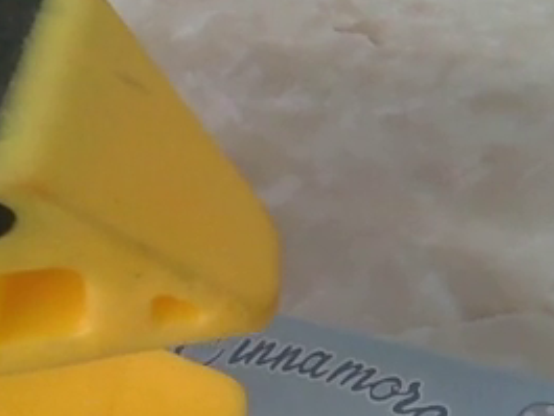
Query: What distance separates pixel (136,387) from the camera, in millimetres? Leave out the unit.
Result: 117
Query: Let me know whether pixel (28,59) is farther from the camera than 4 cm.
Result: Yes.
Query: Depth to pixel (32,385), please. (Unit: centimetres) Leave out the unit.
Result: 11.4
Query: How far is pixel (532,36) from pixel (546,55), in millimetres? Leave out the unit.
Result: 14
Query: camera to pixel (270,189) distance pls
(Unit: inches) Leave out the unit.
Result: 15.1
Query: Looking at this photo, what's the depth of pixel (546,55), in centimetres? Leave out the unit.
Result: 40.0
